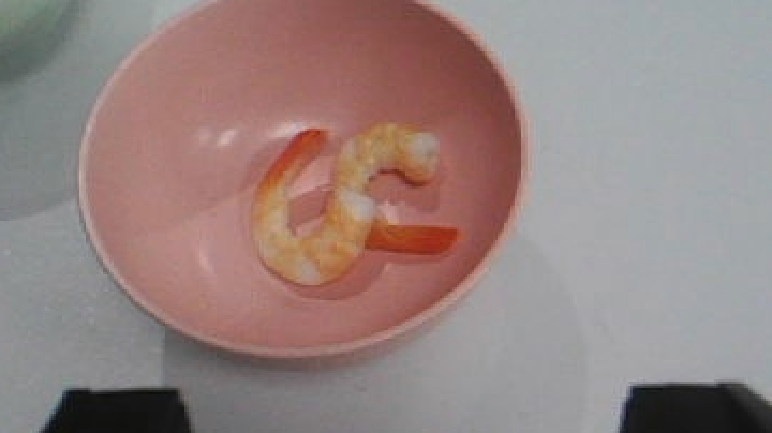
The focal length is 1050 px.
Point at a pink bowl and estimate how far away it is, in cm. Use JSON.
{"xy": [271, 61], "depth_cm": 36.0}
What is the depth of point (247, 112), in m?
0.365
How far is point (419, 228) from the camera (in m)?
0.348
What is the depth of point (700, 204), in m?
0.370
